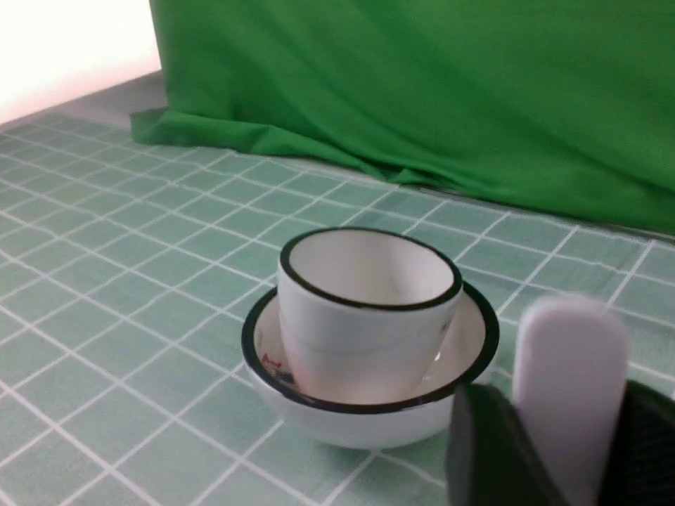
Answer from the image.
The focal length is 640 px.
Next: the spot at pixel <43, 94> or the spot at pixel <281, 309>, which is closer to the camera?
The spot at pixel <281, 309>.
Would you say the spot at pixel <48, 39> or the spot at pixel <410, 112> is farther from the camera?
The spot at pixel <48, 39>.
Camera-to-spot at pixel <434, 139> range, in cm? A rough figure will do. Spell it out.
Fifty-two centimetres.
